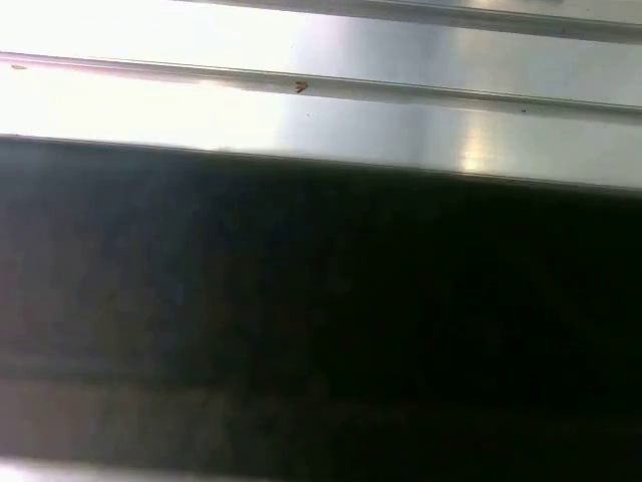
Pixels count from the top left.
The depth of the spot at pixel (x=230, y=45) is 19.2 cm.
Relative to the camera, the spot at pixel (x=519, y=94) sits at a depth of 19.6 cm.
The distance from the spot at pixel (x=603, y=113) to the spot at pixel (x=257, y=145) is 17.5 cm.
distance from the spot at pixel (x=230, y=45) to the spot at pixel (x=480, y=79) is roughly 12.5 cm
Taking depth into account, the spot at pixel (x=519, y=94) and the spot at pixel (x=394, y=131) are 6.5 cm apart.
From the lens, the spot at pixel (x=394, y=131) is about 19.5 cm away.
